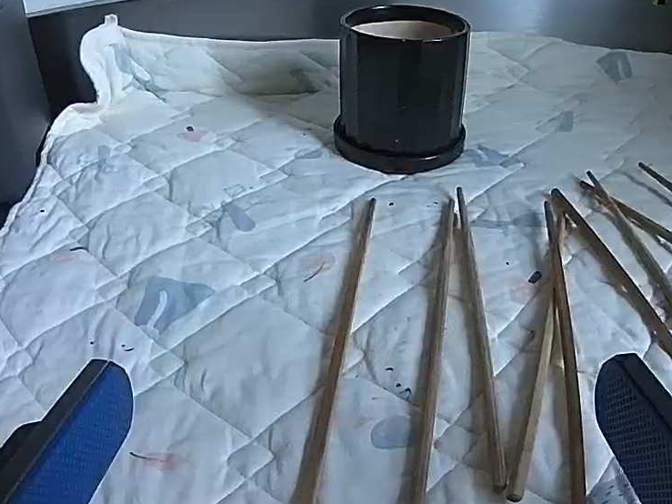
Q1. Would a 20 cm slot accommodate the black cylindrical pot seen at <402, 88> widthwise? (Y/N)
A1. Y

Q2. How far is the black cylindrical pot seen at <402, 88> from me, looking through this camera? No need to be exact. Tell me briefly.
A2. Estimated at 41 cm.

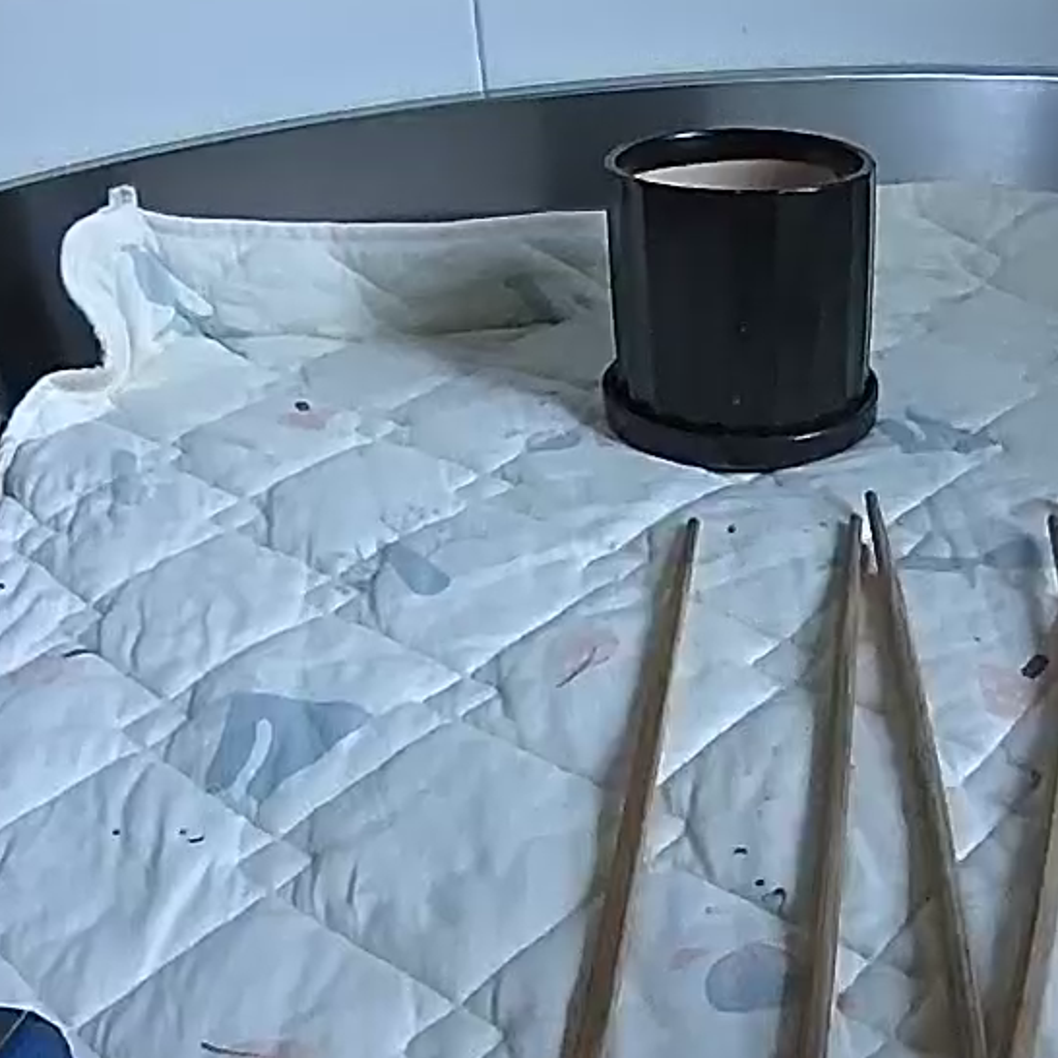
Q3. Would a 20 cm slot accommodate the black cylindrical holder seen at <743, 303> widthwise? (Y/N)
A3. Y

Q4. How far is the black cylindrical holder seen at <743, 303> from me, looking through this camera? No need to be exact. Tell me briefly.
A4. Estimated at 42 cm.

